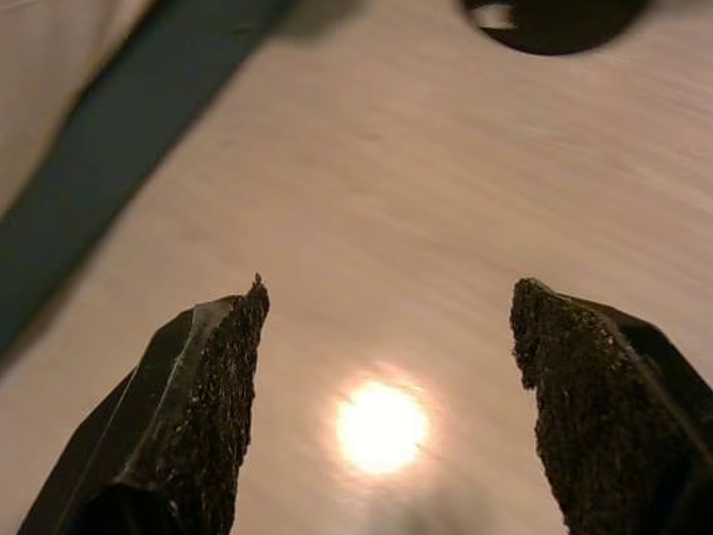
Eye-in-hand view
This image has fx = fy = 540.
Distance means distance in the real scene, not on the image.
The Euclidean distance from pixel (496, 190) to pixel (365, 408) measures 38.7 cm.
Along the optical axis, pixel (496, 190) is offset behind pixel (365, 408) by 14.1 cm.
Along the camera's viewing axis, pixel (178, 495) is 6.2 cm out.
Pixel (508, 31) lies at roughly 91.7 cm from the camera.
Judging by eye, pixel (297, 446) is 68.3 cm from the camera.
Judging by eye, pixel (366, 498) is 65.3 cm from the camera.
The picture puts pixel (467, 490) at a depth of 64.5 cm.
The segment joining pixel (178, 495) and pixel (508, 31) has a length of 99.4 cm.
